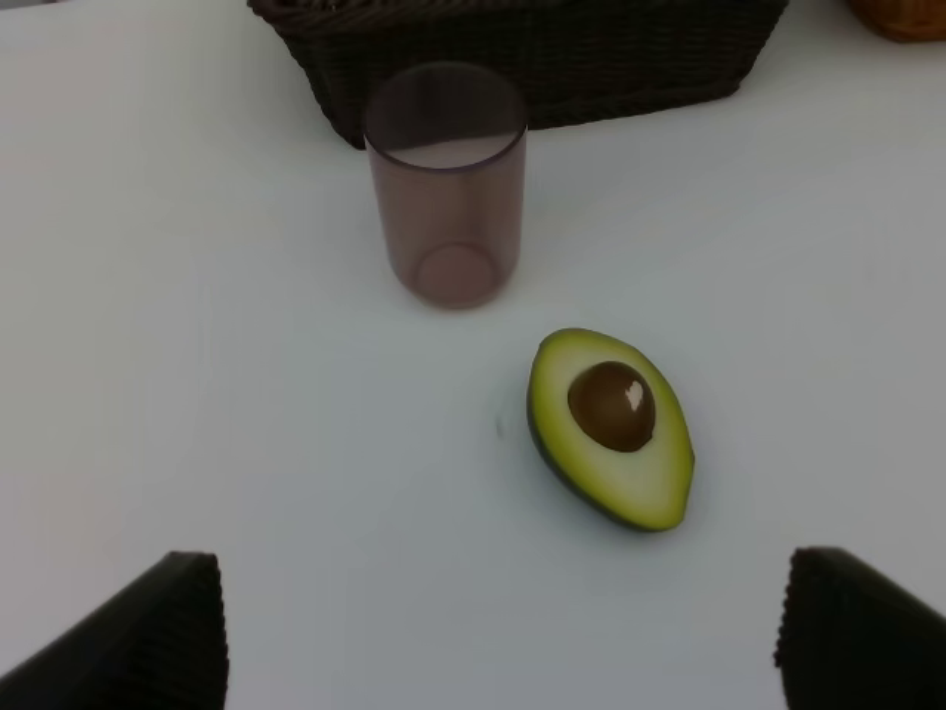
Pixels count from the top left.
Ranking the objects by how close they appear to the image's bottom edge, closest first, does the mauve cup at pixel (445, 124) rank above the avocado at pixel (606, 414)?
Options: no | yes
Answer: no
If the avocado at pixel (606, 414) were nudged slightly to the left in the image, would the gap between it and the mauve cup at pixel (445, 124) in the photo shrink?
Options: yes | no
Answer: yes
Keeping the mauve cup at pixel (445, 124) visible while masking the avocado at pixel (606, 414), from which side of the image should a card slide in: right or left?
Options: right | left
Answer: right
